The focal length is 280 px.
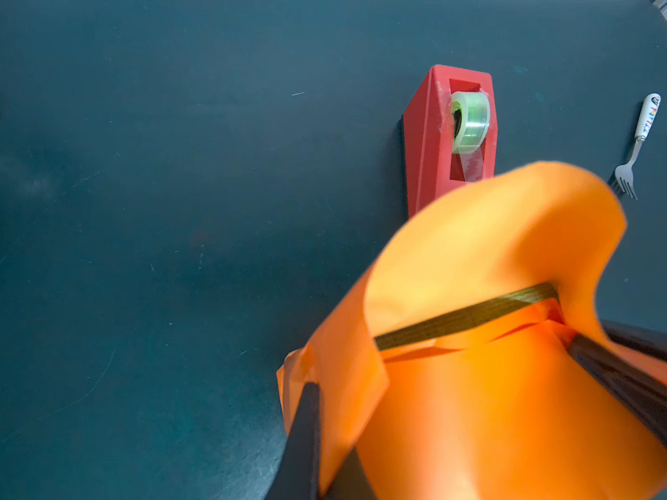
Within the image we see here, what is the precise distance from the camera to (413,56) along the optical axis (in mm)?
344

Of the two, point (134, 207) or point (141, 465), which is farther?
point (134, 207)

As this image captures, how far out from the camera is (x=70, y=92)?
0.249m

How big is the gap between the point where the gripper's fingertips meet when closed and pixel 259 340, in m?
0.144

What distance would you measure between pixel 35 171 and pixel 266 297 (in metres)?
0.225

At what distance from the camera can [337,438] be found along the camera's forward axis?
0.070 metres

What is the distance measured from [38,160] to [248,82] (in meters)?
0.202

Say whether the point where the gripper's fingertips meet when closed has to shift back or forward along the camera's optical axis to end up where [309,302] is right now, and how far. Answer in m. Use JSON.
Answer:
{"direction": "forward", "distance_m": 0.148}

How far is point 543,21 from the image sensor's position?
1.337 ft

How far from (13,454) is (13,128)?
24.7 cm

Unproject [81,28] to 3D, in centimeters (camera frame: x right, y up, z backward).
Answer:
(-26.2, 21.5, -26.9)

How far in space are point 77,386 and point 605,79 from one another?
2.177 ft

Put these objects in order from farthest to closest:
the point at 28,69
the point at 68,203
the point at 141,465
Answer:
the point at 28,69 → the point at 68,203 → the point at 141,465

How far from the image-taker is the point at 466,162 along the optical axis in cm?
24.0

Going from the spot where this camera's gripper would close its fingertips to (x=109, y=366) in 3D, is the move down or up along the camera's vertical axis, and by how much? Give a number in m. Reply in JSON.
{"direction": "down", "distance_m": 0.033}

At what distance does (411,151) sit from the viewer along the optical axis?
28.3 centimetres

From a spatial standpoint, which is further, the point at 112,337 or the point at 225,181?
the point at 225,181

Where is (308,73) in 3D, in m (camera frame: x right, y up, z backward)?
(-0.029, 0.184, -0.307)

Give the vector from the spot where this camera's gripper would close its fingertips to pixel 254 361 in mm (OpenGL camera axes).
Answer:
(-57, -34, -127)

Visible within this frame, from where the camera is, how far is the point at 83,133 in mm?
242

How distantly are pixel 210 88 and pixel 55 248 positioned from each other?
0.641ft

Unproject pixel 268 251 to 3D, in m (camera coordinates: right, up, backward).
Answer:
(-0.059, -0.001, -0.247)

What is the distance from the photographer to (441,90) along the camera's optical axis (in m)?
0.245

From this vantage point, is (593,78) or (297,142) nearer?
(297,142)

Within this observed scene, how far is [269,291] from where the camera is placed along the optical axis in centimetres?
23.9

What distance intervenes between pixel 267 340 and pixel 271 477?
0.089 metres

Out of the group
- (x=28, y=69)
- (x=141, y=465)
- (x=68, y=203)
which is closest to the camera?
(x=141, y=465)
